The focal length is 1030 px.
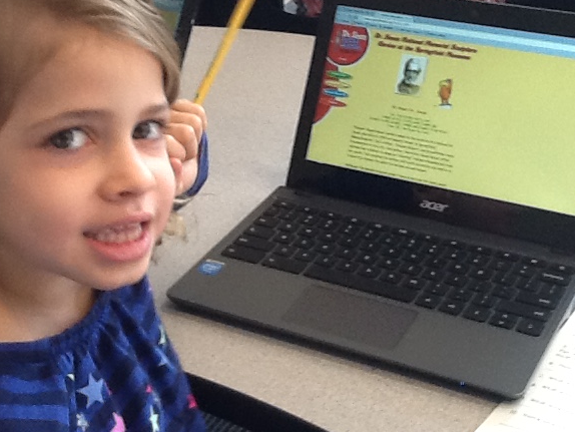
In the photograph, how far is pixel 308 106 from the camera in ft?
4.00

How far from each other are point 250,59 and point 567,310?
86 centimetres

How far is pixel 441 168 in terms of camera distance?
1.15m

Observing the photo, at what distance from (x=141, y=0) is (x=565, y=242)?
0.52 metres

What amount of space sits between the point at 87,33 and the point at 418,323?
0.43 metres

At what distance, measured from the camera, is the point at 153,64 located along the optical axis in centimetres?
81

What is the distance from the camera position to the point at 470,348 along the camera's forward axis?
37.6 inches

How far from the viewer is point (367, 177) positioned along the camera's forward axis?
3.89ft

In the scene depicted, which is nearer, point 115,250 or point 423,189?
point 115,250

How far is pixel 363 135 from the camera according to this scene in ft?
3.90

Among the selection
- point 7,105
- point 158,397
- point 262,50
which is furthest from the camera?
point 262,50

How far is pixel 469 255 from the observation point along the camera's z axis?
1094 mm

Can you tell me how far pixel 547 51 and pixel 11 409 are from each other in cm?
67

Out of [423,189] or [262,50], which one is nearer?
[423,189]

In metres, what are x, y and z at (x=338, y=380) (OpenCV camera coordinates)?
(0.05, 0.15, 0.95)

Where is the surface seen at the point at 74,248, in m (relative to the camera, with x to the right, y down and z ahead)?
(-0.16, 0.02, 0.76)

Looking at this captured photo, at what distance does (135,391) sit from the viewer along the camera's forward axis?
2.90ft

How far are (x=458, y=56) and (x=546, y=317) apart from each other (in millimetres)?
315

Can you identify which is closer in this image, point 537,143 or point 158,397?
point 158,397

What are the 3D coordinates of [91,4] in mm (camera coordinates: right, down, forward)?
(-152, -164, 789)

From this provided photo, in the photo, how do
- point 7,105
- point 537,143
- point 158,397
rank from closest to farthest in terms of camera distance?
point 7,105
point 158,397
point 537,143

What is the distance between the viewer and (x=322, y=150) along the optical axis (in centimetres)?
121

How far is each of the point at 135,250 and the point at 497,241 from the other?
0.48 metres
